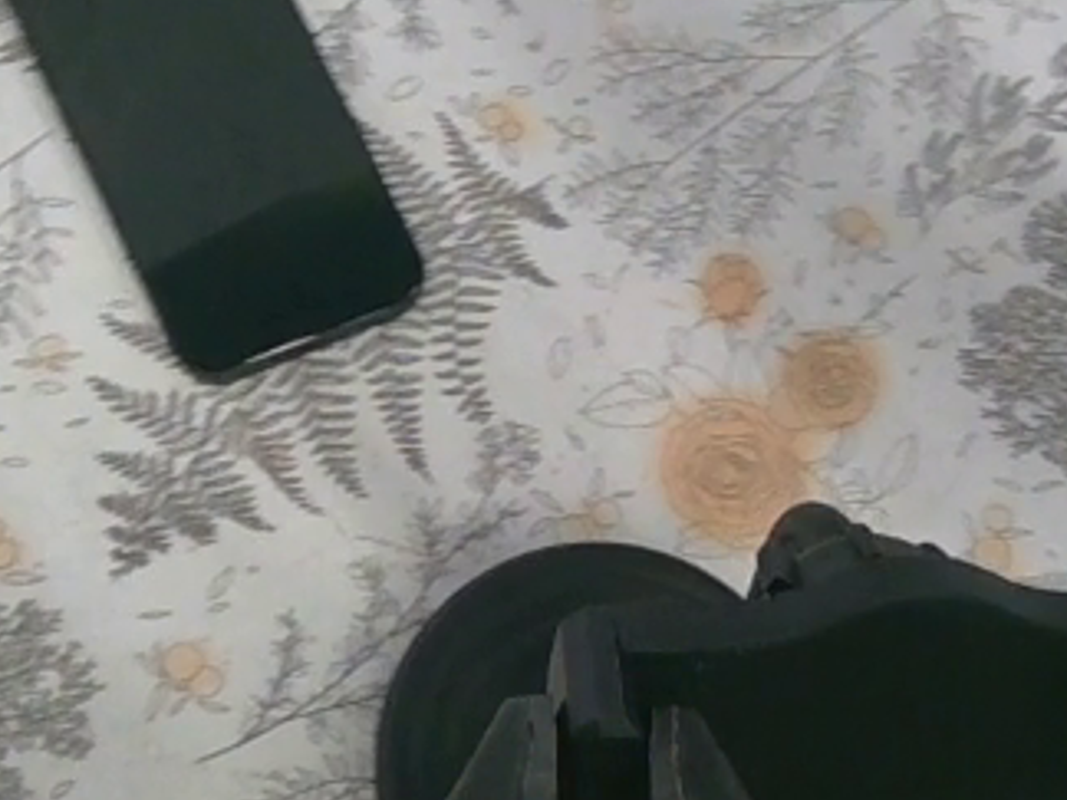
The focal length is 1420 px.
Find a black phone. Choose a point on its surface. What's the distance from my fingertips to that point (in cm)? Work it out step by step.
Where the fingertips would meet: pixel (615, 733), depth ≈ 14.9 cm
Black phone: pixel (274, 258), depth ≈ 37.7 cm
Forward = object depth - fingertip depth = 37.7 - 14.9 = 22.8 cm
Right of the fingertips ≈ -9.4 cm
Down from the fingertips ≈ -9.8 cm
Straight-line distance = √(forward² + right² + down²) = √(22.8² + (-9.4)² + (-9.8)²) = 26.5 cm
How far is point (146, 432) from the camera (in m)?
0.366
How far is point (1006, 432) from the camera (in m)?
0.413
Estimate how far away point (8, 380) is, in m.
0.363
